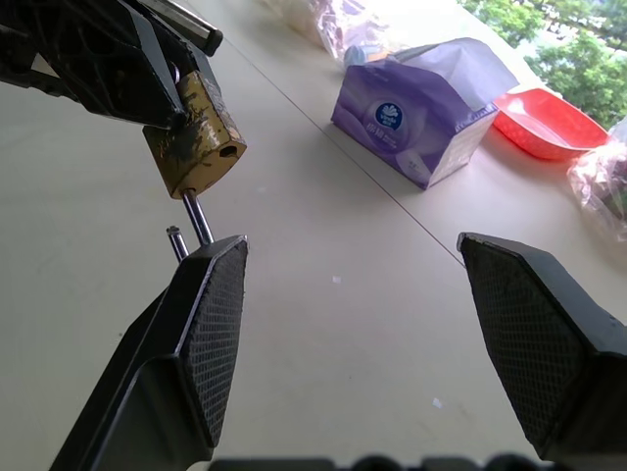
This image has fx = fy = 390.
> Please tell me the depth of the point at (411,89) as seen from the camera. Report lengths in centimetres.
Approximately 31.1 cm.
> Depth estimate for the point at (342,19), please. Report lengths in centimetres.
Approximately 46.1 cm.
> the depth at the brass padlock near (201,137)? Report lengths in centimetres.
Approximately 11.8 cm.
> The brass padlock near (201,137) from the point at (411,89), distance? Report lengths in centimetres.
Approximately 24.2 cm.
